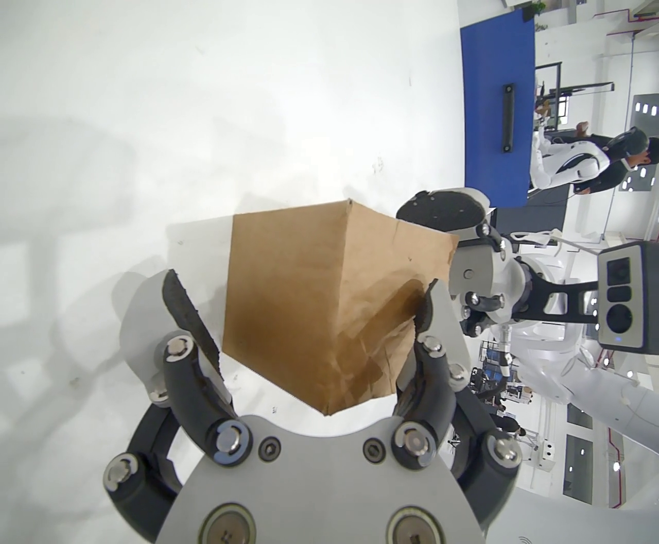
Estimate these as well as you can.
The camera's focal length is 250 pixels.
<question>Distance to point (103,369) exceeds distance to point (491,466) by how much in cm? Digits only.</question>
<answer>3.8</answer>
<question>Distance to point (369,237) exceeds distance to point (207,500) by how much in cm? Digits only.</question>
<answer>4.9</answer>
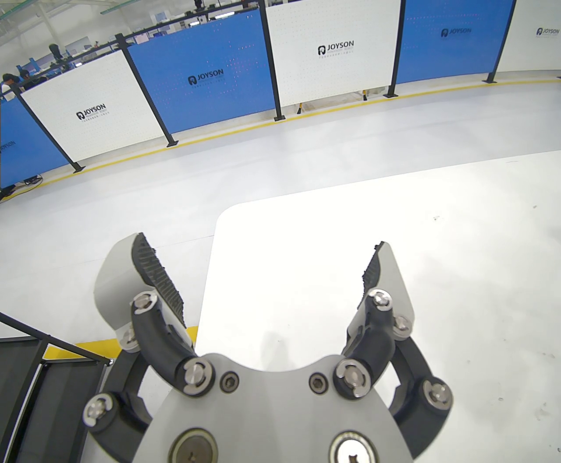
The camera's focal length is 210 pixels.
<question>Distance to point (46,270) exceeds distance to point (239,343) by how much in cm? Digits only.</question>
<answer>121.3</answer>
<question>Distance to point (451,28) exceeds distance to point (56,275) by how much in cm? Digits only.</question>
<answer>51.8</answer>
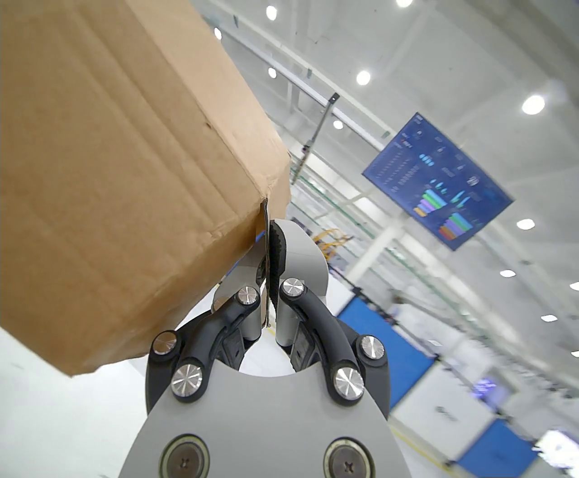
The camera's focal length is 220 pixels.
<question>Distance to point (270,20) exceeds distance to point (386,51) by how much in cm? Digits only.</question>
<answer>65.3</answer>
